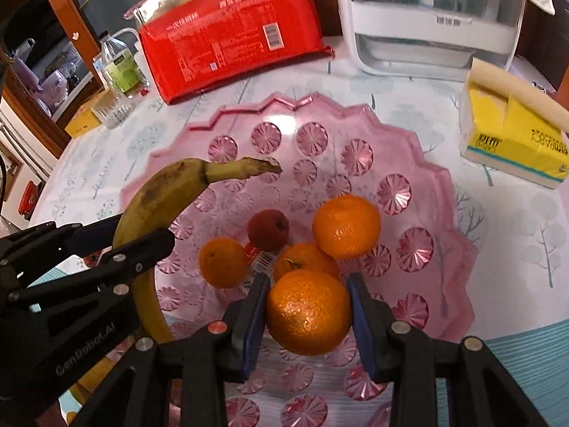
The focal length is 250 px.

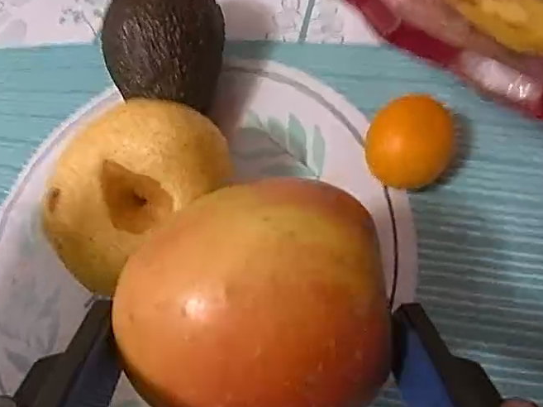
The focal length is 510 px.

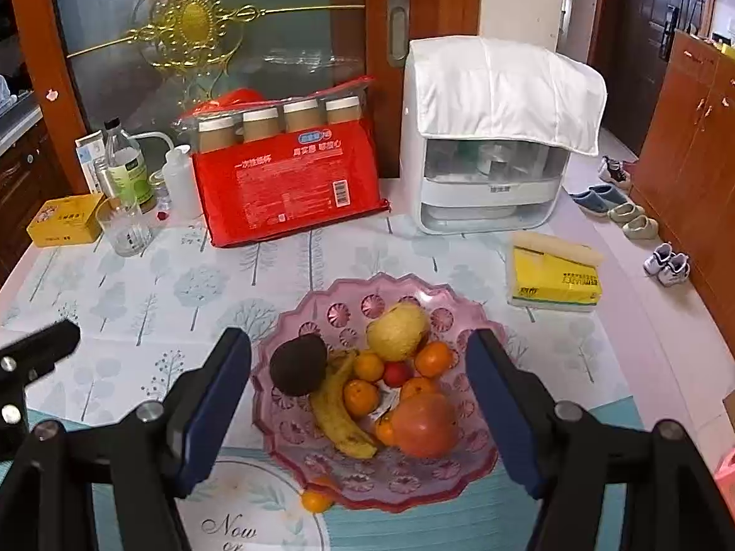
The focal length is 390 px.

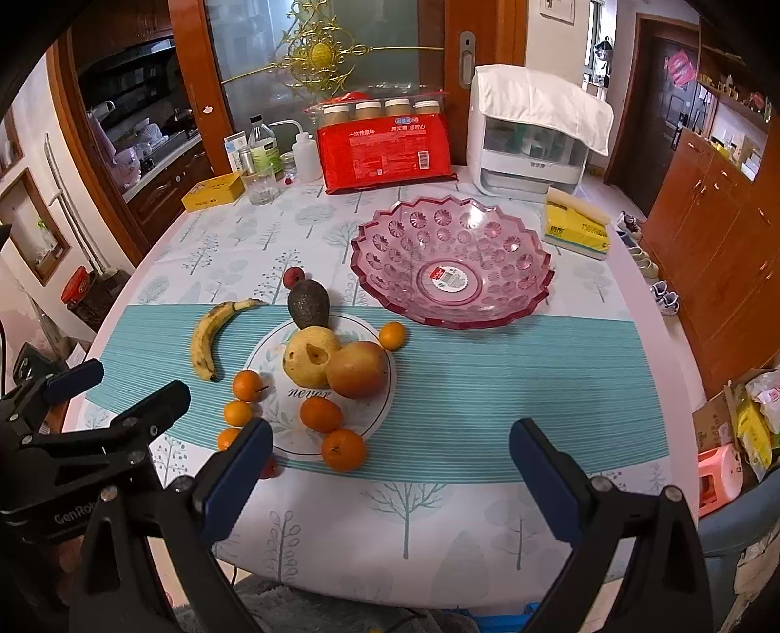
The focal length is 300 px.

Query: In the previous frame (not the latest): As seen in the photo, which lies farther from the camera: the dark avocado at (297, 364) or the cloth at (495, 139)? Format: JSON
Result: {"answer": "cloth"}
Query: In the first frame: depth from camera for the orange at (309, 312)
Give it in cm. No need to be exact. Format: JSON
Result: {"answer_cm": 9}
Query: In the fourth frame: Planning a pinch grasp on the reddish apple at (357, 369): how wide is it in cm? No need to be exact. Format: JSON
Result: {"answer_cm": 7}
